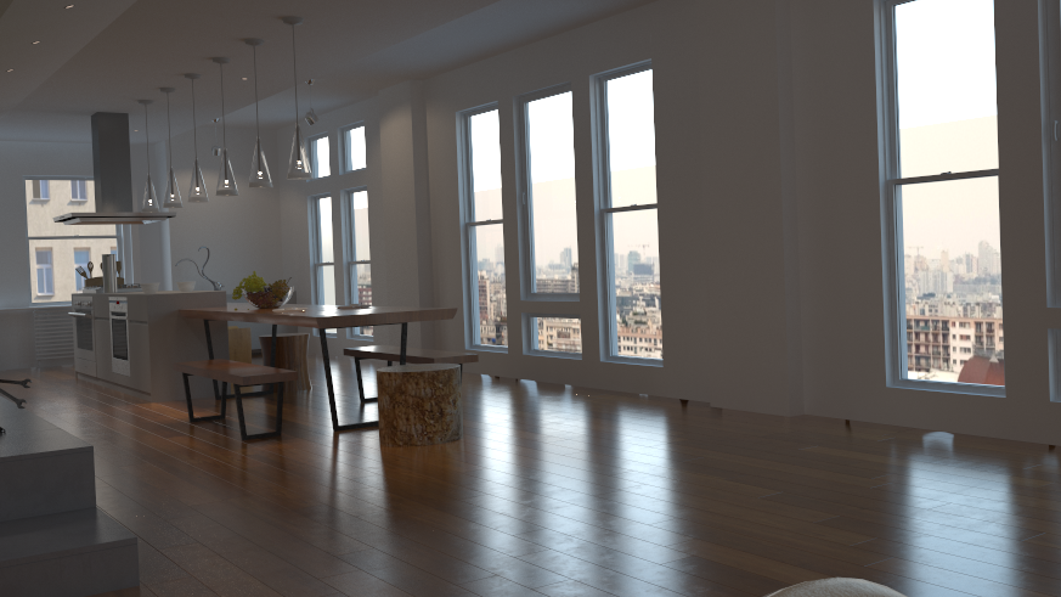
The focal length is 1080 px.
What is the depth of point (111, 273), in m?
9.81
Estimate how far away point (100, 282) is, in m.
10.62
